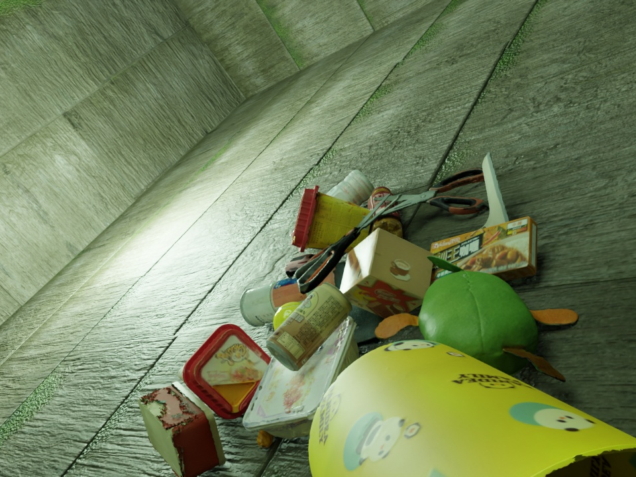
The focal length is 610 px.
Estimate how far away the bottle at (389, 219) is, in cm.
110.8
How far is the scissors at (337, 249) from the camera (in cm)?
91.6
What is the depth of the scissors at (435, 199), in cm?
103.8
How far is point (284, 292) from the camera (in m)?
0.993
